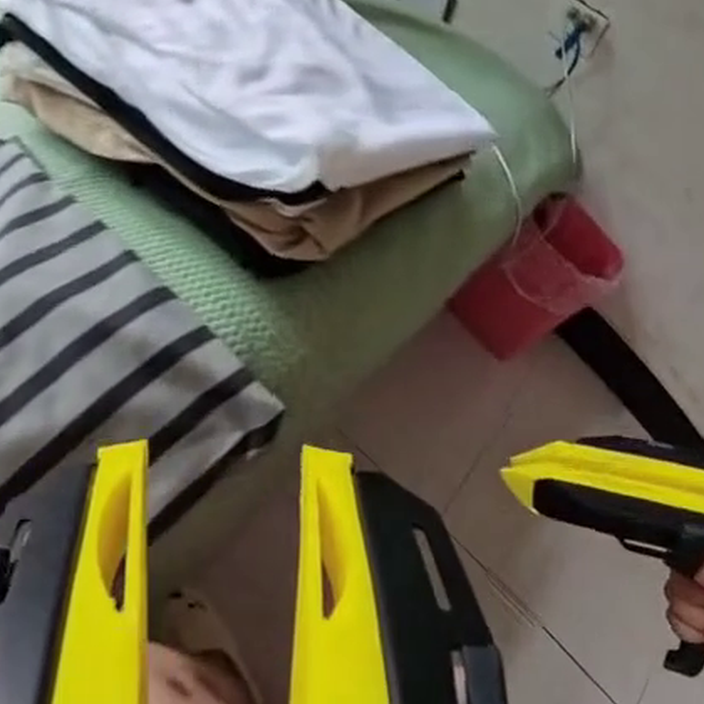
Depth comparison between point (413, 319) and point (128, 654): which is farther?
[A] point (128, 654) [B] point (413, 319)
[B] point (413, 319)
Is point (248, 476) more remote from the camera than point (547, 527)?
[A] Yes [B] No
[B] No
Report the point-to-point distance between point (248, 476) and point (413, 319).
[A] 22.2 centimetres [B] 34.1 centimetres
[A] 22.2 centimetres
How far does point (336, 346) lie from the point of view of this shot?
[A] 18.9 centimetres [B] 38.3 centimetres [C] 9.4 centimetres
[B] 38.3 centimetres
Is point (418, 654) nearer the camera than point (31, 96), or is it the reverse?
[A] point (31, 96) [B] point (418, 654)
[B] point (418, 654)
